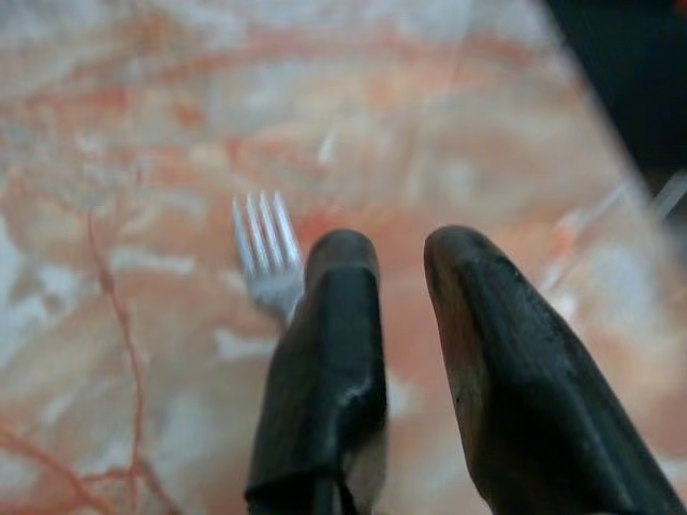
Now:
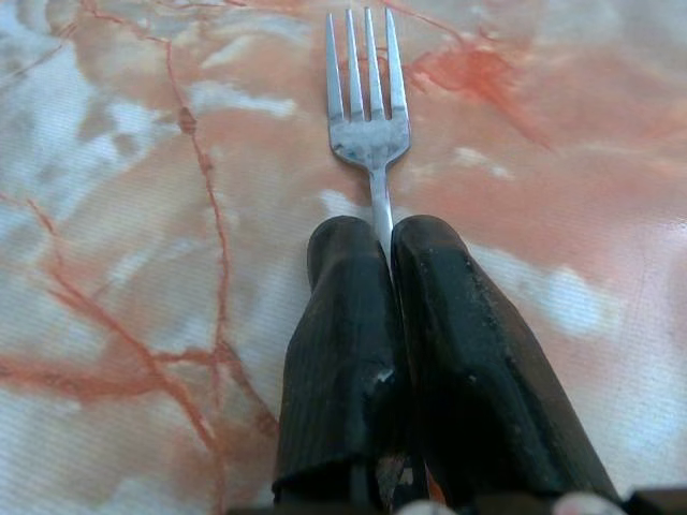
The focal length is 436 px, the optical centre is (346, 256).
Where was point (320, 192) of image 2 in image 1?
[214, 332]
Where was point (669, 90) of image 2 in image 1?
hidden
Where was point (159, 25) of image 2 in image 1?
[81, 199]
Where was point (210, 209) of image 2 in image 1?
[127, 352]
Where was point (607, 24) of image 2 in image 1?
[413, 194]
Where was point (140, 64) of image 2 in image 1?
[64, 233]
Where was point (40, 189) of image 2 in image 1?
out of view
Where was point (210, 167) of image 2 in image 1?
[126, 318]
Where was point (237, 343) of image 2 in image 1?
[151, 458]
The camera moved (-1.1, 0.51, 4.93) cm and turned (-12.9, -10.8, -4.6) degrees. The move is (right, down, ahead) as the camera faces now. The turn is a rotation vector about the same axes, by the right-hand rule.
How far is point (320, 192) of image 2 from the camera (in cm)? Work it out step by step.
Match in image 1: (214, 332)
Lens distortion: small
With the camera's turn undone = (214, 332) rotated by (12.9, 10.8, 4.6) degrees = (300, 225)
Disparity in y = 225 − 192 = 33 px
Pixels from centre = 225 − 256 = -31 px
Depth = (focal length × move down − pixels from centre × move ahead) ÷ disparity = (436 × 0.51 − (-31) × 4.93) ÷ 33 = (222.36 − (-152.83)) ÷ 33 = 375.19 ÷ 33 = 11.4 cm
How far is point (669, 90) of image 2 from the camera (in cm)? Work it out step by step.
Match in image 1: hidden, so can't triangulate
Depth ≈ 12.7 cm
